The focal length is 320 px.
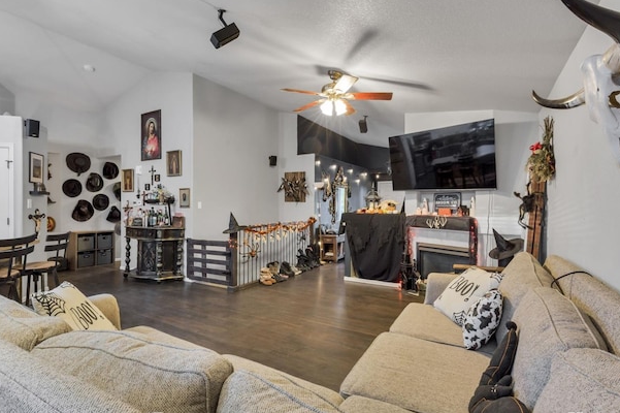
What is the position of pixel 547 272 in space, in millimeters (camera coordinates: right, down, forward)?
(1623, 449, 2201)

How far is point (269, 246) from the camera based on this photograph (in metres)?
5.74

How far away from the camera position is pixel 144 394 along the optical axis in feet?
2.39

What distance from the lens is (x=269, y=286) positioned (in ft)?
16.4

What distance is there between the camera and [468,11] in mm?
2072

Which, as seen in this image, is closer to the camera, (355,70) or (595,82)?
(595,82)

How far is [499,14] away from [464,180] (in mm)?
2600

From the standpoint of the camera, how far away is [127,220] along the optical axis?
6.01m

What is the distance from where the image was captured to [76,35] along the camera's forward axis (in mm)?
4583

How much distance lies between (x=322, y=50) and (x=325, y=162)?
14.5 ft

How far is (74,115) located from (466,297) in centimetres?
778

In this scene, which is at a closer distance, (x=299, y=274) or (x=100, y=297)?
(x=100, y=297)

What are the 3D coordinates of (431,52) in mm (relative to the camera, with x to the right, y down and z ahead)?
(1044, -1323, 2736)

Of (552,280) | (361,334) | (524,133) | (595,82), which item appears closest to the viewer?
(595,82)

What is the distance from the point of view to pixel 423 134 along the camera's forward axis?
4503 millimetres

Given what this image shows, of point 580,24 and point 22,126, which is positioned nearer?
point 580,24

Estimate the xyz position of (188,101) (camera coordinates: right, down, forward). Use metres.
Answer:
(-2.07, -1.78, 5.35)

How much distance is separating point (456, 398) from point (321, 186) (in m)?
6.12

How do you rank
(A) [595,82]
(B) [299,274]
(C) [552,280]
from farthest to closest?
(B) [299,274] → (C) [552,280] → (A) [595,82]

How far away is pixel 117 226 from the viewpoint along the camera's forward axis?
698 centimetres

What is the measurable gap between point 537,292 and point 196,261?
188 inches

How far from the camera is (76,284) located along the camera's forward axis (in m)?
4.98

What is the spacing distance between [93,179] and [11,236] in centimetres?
227
